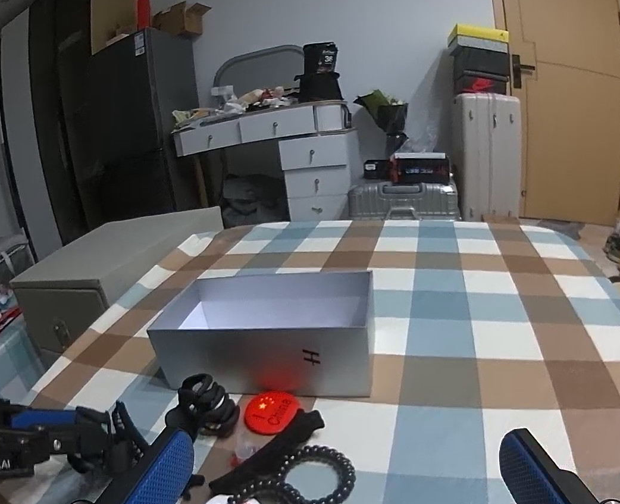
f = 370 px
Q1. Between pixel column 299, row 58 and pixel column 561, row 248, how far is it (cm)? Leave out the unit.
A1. 192.4

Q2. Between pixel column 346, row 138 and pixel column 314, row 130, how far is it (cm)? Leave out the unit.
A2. 16.0

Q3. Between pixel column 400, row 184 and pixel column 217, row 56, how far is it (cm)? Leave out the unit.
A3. 156.2

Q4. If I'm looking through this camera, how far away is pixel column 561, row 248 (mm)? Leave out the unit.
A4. 486

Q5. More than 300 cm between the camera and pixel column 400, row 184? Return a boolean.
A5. false

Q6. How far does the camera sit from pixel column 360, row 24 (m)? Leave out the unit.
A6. 1.863

